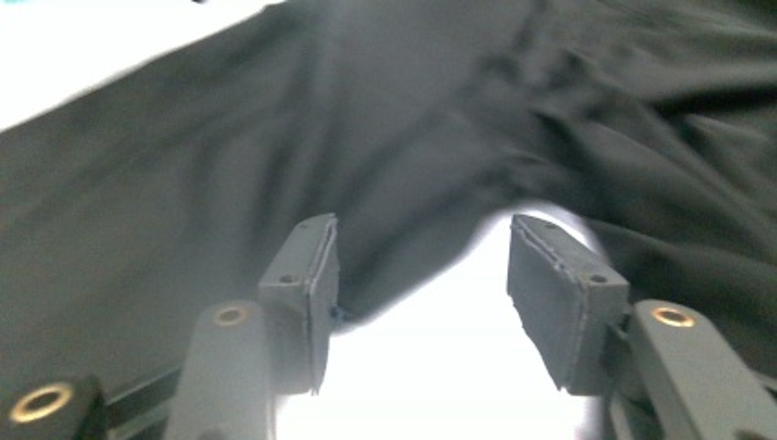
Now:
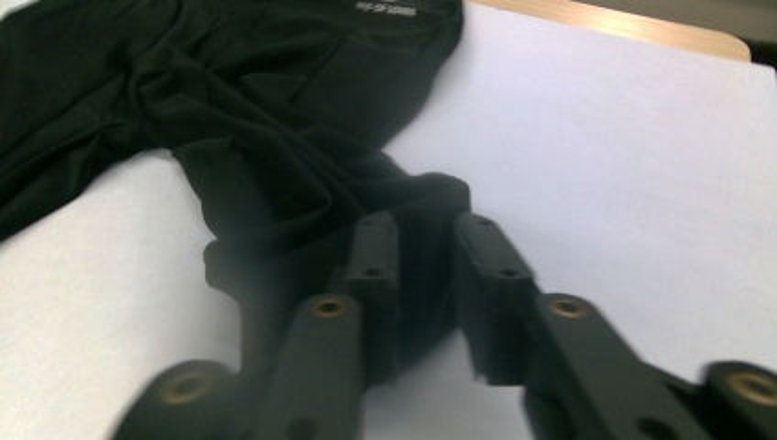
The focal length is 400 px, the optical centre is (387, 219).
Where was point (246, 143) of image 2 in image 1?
[732, 252]
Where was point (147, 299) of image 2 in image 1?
out of view
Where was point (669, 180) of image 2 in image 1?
out of view
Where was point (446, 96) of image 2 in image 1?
out of view
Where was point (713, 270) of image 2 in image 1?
out of view
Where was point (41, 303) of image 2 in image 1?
out of view
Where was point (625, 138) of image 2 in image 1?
out of view
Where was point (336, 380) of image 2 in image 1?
on the gripper
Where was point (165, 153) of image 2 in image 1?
[574, 219]
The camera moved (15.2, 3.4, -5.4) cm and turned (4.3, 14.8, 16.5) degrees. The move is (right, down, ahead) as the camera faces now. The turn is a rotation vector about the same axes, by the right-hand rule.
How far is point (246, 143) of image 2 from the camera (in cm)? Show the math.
In image 1: (732, 252)
Lens distortion: small
With the camera's turn undone = (732, 252) rotated by (-4.3, -14.8, -16.5) degrees = (583, 204)
Parallax in x = 583 - 246 = 337 px
Pixels from centre = 583 - 387 = 196 px
Depth = (focal length × move right - pixels from centre × move ahead) / parallax = (400 × 15.2 - 196 × (-5.4)) / 337 = (6080 - (-1058.4)) / 337 = 7138.4 / 337 = 21.2 cm
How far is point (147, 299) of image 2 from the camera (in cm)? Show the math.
In image 1: out of view, so can't triangulate
Depth by eye ≈ 16.5 cm
